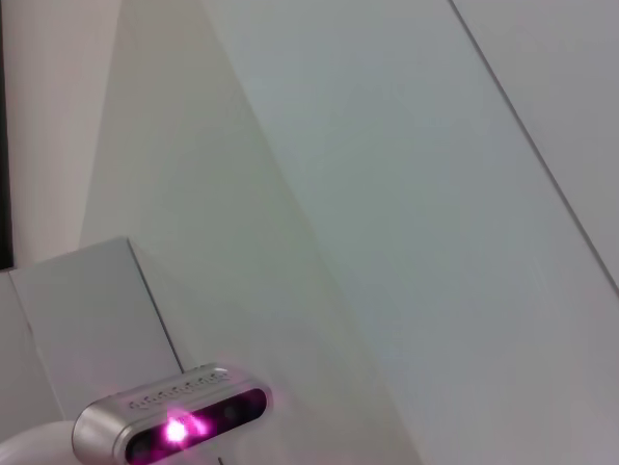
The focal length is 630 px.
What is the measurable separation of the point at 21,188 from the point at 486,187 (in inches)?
103.98

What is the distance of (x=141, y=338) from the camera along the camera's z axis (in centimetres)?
167.2

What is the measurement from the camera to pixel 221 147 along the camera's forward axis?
116.6 cm

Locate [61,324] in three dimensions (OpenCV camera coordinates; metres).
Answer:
(-0.622, 0.230, 1.608)

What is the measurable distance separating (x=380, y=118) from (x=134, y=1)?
0.87 m

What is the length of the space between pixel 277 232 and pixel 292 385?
1.041ft

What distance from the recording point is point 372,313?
0.76 m

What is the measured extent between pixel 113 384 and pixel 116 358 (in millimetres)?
65

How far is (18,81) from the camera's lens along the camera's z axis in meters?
2.35

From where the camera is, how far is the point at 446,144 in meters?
0.59

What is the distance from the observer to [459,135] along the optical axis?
57.2cm

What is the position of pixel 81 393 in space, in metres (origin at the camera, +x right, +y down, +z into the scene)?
(-0.564, 0.399, 1.583)

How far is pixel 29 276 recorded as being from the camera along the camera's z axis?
161.1cm

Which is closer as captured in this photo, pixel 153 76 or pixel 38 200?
pixel 153 76

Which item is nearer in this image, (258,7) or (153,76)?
(258,7)

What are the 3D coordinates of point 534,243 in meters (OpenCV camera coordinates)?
(0.191, 0.010, 0.534)

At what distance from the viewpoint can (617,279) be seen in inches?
18.91

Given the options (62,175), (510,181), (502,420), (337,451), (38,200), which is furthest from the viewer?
(38,200)

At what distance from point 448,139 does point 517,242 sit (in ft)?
0.38

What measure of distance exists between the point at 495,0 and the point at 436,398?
0.42 m

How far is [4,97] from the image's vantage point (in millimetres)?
2646

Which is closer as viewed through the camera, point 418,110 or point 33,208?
point 418,110

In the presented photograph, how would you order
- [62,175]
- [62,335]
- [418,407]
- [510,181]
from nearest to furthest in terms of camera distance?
1. [510,181]
2. [418,407]
3. [62,335]
4. [62,175]
